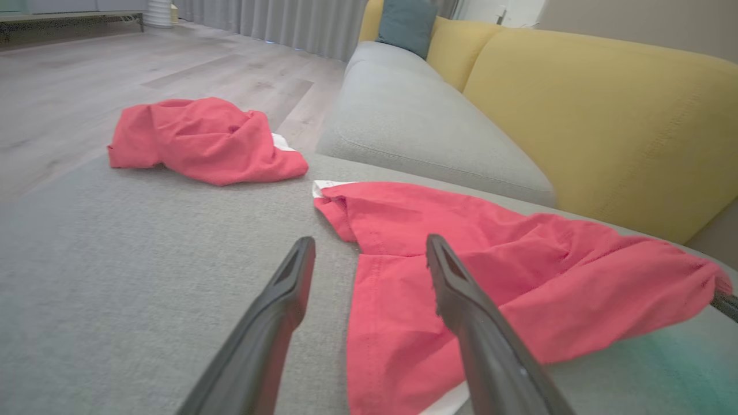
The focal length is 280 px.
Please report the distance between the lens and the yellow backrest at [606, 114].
62 centimetres
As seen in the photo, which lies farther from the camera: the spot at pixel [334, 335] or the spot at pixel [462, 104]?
the spot at pixel [462, 104]
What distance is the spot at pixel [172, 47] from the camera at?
203 centimetres
